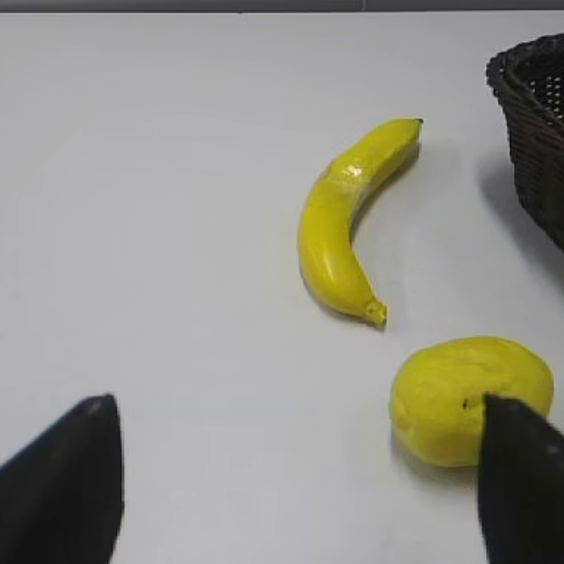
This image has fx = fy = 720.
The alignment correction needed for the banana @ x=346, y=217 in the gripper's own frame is 3.4 cm right and 6.9 cm down.
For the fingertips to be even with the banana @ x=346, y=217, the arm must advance 35.4 cm.
